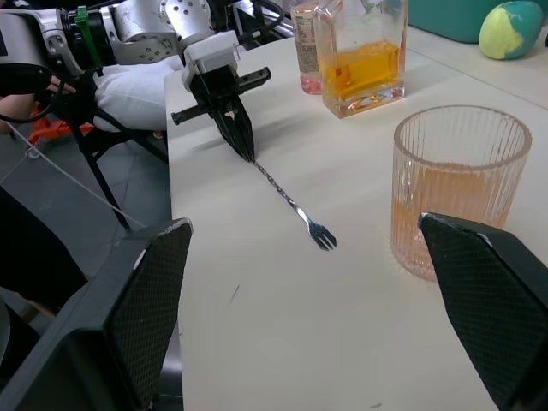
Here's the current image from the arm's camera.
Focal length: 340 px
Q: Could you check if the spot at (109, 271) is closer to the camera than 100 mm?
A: Yes
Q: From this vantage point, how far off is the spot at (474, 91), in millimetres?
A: 398 mm
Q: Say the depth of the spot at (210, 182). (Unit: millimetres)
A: 358 mm
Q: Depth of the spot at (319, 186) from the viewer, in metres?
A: 0.32 m
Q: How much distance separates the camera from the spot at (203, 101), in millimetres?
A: 368 mm
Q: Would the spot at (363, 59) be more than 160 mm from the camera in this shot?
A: Yes
